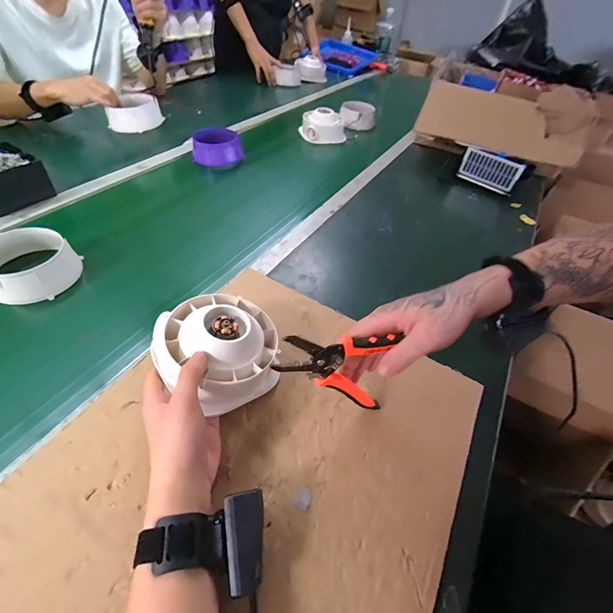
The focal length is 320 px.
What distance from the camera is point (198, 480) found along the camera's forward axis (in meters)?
0.286

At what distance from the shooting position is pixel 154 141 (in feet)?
3.205

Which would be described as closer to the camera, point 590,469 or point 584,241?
point 584,241

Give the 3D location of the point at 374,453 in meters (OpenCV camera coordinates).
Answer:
(0.076, 0.166, 0.361)

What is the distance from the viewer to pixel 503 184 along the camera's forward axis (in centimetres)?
84.8

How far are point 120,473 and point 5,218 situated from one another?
1.836 ft

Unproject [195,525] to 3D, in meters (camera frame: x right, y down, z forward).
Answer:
(-0.089, 0.177, 0.258)

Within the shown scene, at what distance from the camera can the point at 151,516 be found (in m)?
0.258

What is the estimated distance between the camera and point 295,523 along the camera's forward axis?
31.3 centimetres

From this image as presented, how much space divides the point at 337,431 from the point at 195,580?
189 millimetres

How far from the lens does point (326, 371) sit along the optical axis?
13.35 inches

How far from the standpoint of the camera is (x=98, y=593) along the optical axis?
0.265 meters

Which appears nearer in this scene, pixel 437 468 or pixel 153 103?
pixel 437 468

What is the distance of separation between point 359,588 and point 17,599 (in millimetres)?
283

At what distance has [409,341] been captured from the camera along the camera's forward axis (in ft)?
0.996

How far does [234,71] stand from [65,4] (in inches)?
23.02

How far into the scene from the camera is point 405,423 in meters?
0.390

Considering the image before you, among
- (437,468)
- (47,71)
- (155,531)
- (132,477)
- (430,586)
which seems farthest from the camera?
(47,71)

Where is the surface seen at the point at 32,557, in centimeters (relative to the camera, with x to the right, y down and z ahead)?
(-23.7, 21.8, 27.7)

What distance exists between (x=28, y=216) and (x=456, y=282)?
2.473 ft

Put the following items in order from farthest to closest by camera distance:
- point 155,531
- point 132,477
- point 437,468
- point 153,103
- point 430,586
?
1. point 153,103
2. point 437,468
3. point 132,477
4. point 430,586
5. point 155,531

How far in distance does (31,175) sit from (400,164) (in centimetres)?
86.1

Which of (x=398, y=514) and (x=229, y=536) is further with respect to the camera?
(x=398, y=514)
